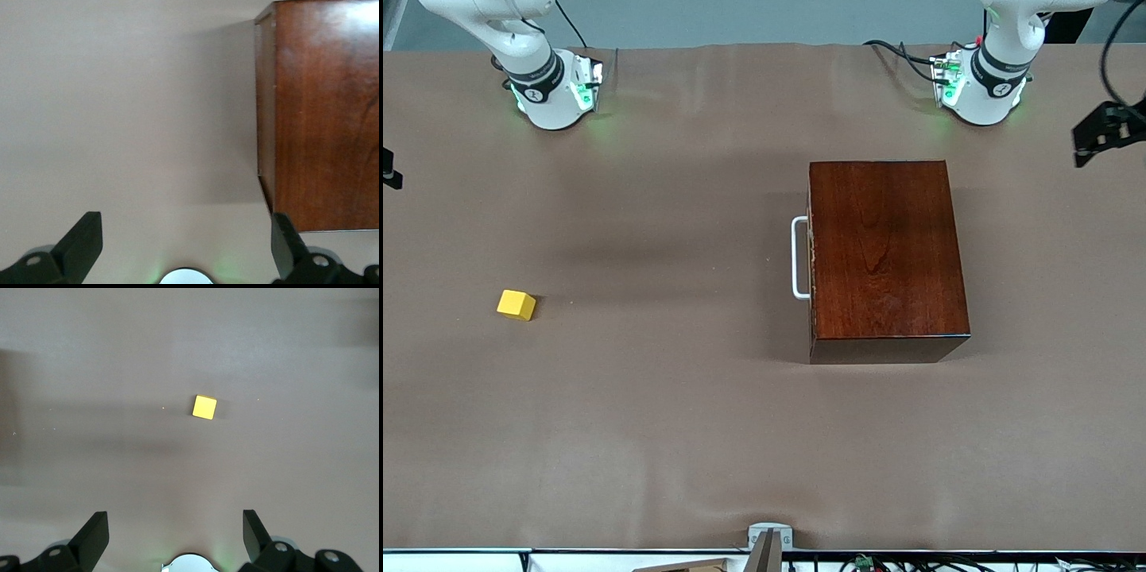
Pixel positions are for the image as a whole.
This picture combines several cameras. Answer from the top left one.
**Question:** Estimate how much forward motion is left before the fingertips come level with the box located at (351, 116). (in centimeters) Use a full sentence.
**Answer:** In the gripper's forward direction, the gap from the tips to the box located at (351, 116) measures 25 centimeters.

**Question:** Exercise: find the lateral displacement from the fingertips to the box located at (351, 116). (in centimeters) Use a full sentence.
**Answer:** Relative to the jaws, the side-to-side position of the box located at (351, 116) is 22 centimeters right.

